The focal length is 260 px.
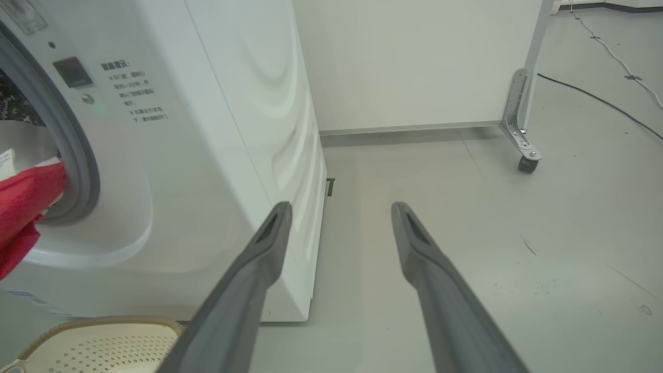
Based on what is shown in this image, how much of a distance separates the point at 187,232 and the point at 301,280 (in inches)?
8.36

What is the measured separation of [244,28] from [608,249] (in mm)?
757

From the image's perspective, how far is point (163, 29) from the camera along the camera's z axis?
0.162m

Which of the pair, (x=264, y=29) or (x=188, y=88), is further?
(x=264, y=29)

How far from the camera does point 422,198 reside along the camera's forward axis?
675 mm

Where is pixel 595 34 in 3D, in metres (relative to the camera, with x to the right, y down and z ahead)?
(1.667, -0.941, 1.484)

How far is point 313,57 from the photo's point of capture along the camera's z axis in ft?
2.310

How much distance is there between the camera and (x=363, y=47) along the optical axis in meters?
0.677

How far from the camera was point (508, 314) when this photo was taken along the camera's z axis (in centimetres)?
43.0

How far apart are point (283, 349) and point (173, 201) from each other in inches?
13.14

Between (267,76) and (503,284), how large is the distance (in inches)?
21.53

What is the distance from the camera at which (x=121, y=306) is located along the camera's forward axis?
434 millimetres

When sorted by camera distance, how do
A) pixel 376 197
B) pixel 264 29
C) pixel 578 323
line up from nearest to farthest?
pixel 264 29
pixel 578 323
pixel 376 197

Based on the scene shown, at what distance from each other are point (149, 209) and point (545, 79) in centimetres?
152.0

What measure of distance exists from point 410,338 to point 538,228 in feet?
1.273

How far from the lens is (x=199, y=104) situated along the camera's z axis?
0.197m

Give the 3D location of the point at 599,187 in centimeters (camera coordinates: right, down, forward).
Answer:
(68.1, 0.8, 61.2)

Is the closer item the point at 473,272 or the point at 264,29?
the point at 264,29

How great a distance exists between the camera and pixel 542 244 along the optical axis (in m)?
0.523

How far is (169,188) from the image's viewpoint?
241 millimetres

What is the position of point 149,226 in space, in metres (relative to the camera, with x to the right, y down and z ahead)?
(-0.202, 0.047, 0.281)

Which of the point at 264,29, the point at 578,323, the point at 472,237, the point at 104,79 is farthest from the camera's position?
the point at 472,237

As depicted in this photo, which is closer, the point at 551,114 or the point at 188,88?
the point at 188,88
